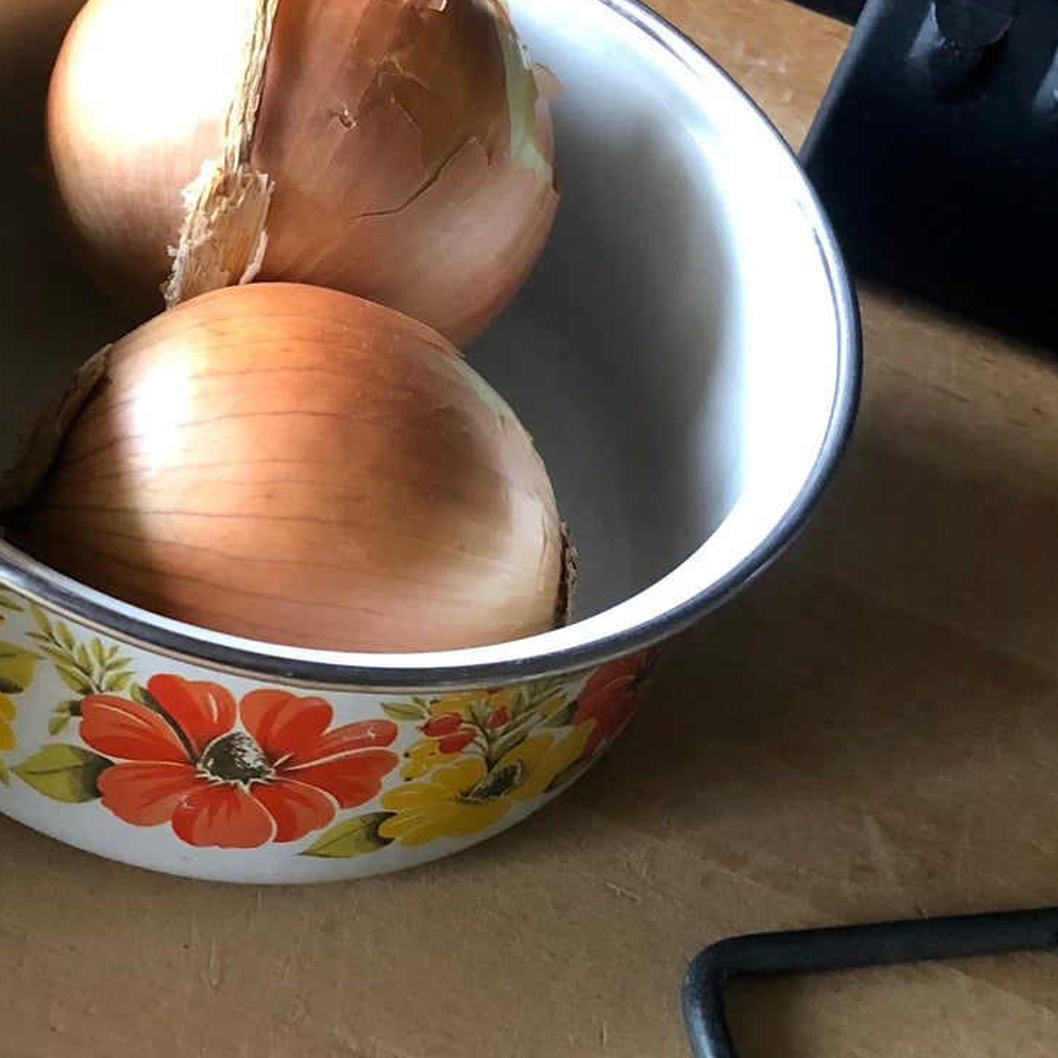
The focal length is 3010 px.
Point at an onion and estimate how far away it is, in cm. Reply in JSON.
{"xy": [298, 479], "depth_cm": 46.5}
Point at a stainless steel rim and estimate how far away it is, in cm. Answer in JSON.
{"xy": [324, 663], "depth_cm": 42.9}
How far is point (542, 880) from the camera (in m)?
0.503
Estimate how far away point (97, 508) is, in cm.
47.5
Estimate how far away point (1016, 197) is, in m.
0.596
